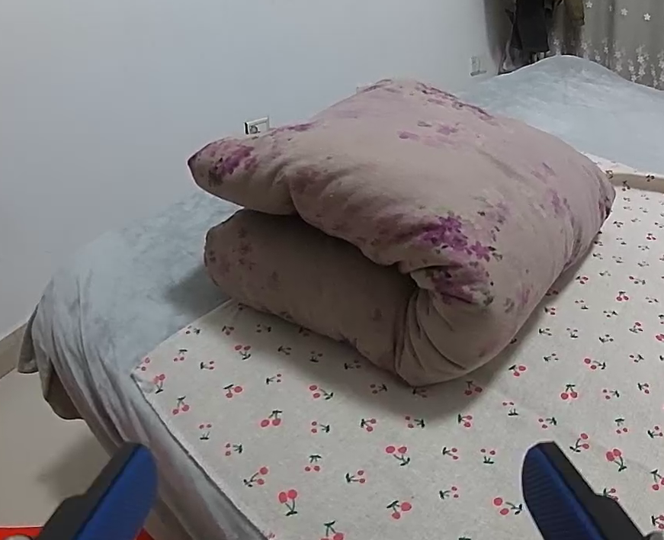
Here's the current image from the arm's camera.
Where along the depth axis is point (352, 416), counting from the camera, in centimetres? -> 29.8 cm
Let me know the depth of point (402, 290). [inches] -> 12.4 in
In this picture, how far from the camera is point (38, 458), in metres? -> 0.819 m
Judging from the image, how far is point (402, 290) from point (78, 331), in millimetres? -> 320 mm
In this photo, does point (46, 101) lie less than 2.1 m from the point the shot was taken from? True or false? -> True
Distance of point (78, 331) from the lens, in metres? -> 0.419 m
